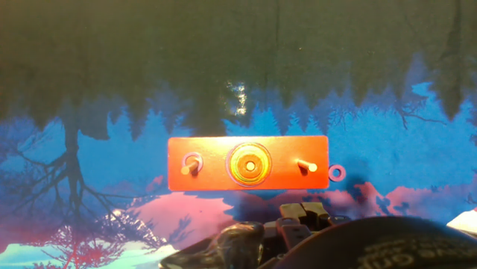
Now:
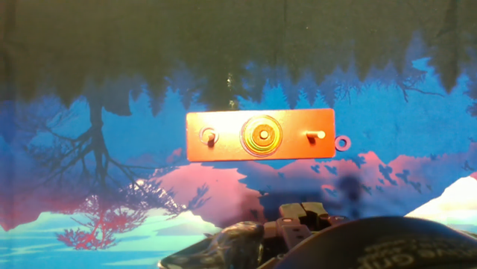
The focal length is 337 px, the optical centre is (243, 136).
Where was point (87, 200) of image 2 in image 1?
[60, 231]
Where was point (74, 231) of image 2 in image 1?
[45, 265]
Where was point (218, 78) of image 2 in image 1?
[204, 101]
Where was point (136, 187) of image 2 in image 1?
[113, 218]
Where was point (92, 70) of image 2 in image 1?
[68, 90]
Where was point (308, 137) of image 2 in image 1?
[300, 166]
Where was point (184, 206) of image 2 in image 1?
[164, 240]
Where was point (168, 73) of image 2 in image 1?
[150, 95]
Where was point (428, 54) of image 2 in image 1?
[430, 78]
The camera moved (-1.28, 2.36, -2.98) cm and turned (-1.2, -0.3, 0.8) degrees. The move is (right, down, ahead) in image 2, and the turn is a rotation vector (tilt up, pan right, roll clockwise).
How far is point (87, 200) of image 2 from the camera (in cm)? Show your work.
Same point in image 1: (60, 231)
Lens distortion: small
With the camera's turn undone = (60, 231) rotated by (1.2, 0.3, -0.8) degrees = (65, 226)
Shift in y = 226 - 200 = 26 px
Pixels from centre = 226 - 136 = 90 px
Depth = (focal length * move down - pixels from centre * move ahead) / shift = (337 * 2.36 - 90 * (-2.98)) / 26 = (795.32 - (-268.2)) / 26 = 1063.52 / 26 = 40.9 cm
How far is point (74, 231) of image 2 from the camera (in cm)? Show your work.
Same point in image 1: (45, 265)
Lens distortion: small
With the camera's turn undone = (45, 265) rotated by (1.2, 0.3, -0.8) degrees = (51, 259)
Shift in y = 259 - 231 = 28 px
Pixels from centre = 259 - 136 = 123 px
Depth = (focal length * move down - pixels from centre * move ahead) / shift = (337 * 2.36 - 123 * (-2.98)) / 28 = (795.32 - (-366.54)) / 28 = 1161.86 / 28 = 41.5 cm
